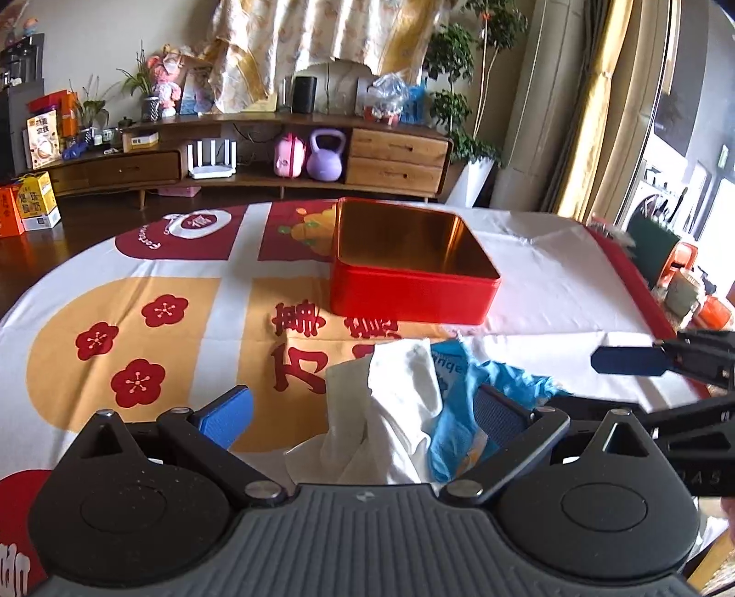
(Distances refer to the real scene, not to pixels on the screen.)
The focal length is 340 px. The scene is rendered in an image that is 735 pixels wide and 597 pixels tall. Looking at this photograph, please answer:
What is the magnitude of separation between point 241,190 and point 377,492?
198.9 cm

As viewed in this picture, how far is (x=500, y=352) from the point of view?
1.124 feet

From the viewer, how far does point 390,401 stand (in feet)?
0.644

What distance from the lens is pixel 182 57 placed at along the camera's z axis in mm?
1268

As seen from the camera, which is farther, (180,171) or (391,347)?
(180,171)

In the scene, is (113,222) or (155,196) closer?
(113,222)

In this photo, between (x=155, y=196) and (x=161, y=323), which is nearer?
(x=161, y=323)

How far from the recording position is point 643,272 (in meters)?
0.568

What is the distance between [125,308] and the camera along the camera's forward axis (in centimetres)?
31.7

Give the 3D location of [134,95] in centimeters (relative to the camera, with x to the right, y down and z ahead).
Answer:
(-128.0, -117.7, 133.0)

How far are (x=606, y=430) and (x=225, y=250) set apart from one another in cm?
45.7

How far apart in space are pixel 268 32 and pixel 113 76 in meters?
0.972

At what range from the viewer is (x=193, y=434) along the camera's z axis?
0.077 m

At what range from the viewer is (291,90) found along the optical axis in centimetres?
155.0

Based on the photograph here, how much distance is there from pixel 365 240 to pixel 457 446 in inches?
14.07

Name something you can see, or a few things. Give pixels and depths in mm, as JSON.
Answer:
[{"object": "table", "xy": [551, 285], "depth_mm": 494}, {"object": "white cloth", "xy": [391, 413], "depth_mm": 193}]

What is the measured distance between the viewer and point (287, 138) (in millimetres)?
1528

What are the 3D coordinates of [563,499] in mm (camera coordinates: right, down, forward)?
(38, 37, 50)
